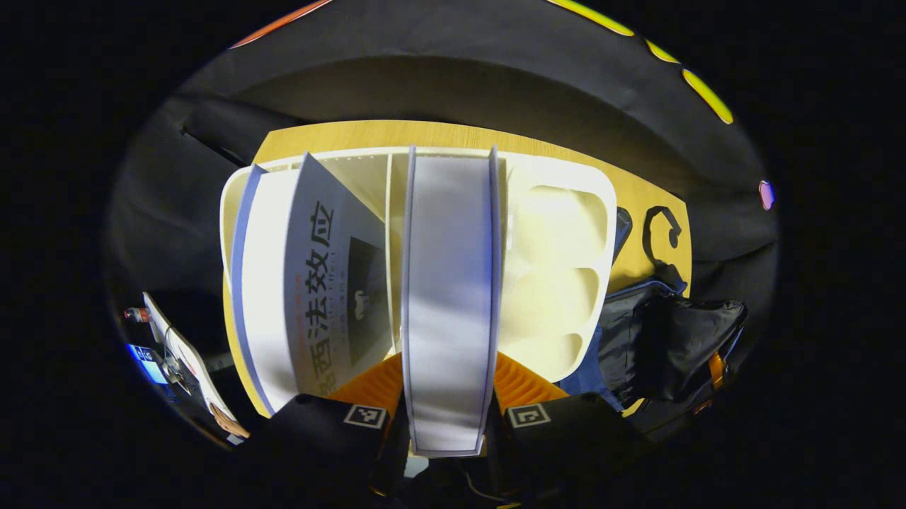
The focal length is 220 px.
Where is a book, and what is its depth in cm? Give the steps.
Location: (448, 297)
Opposite edges: (401, 300), (499, 303)
Span in pixels = √((499 − 401)² + (303 − 300)²) = 98 px
Physical span ≈ 4.1 cm
Depth = focal length × physical span ÷ span in pixels = 220 × 4.1 ÷ 98 = 9.2 cm
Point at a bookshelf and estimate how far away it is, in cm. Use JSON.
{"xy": [560, 283], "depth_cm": 14.8}
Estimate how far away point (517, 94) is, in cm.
22.9
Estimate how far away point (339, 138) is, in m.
0.30
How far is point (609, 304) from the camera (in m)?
0.29
